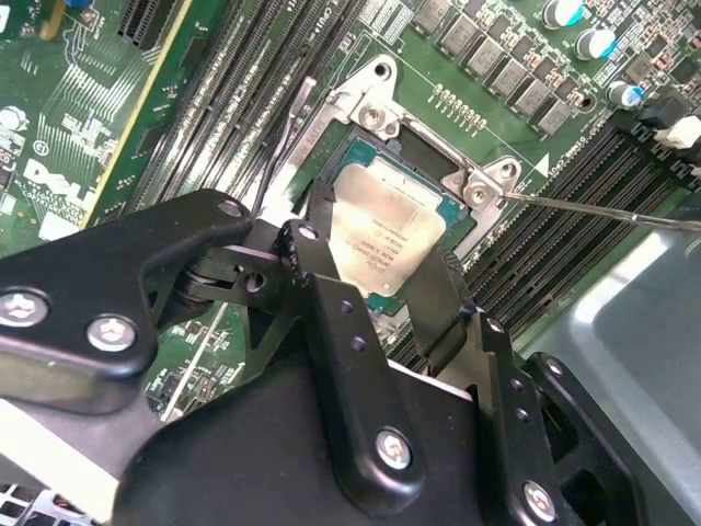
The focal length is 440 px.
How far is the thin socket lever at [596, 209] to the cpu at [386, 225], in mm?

79 millimeters

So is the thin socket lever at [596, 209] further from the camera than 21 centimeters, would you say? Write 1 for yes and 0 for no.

0

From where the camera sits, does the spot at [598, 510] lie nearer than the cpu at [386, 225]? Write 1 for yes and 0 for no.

1

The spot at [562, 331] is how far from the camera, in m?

0.182 meters

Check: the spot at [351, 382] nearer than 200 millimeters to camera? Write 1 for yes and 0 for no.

1

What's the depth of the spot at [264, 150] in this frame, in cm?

15.1 centimeters

